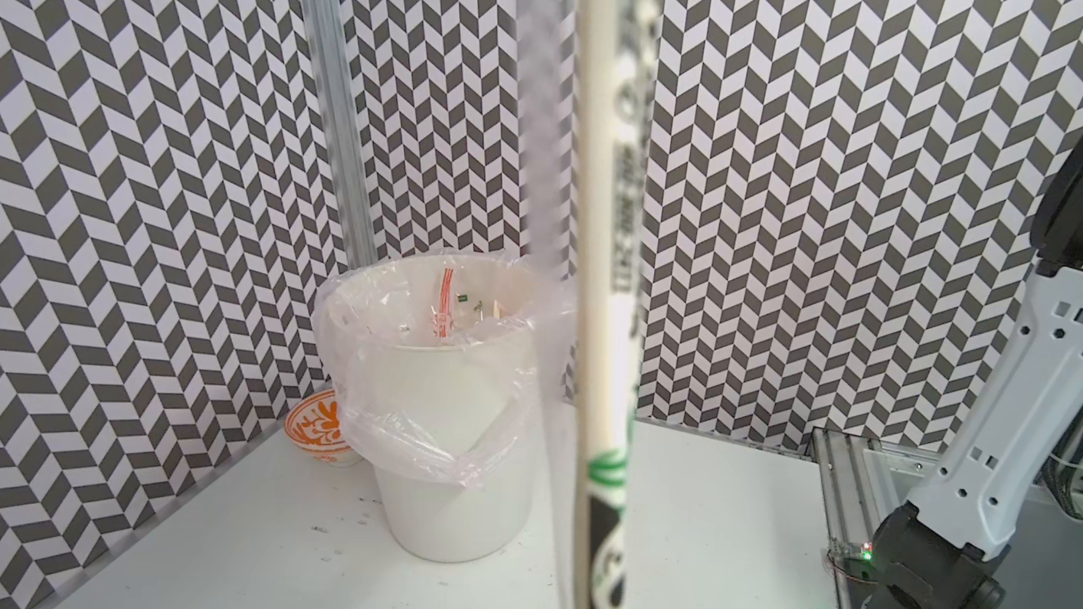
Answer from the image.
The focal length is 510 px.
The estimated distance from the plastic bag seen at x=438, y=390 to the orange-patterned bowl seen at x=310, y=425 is 29.3 centimeters.
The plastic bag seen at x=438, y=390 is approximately 17.5 centimeters in width.
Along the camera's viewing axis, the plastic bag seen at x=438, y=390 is 39.0 centimeters out.
